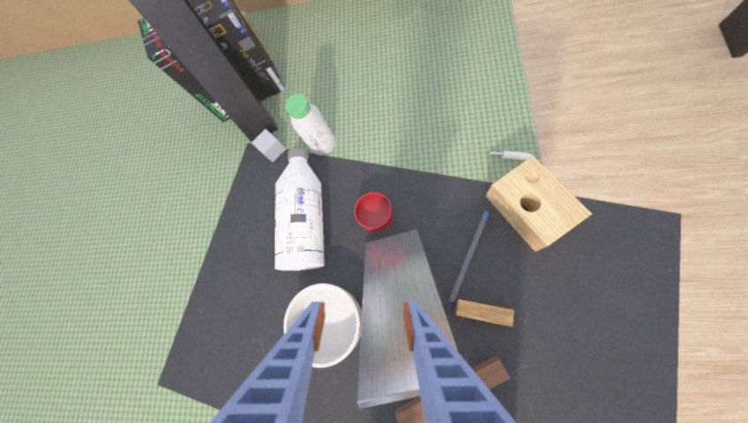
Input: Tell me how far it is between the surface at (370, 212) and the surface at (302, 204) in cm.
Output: 10.0 centimetres.
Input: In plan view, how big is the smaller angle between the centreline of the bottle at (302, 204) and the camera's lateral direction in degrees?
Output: 85 degrees.
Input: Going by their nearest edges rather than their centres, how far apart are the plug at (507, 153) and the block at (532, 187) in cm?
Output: 1.3 centimetres.
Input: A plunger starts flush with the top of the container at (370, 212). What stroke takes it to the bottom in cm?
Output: 2.0 centimetres.
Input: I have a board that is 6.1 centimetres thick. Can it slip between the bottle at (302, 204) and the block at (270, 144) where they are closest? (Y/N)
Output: N.
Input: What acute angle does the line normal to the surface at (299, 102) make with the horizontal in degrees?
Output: 90 degrees.
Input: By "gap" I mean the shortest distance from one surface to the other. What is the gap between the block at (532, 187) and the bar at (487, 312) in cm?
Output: 8.4 centimetres.
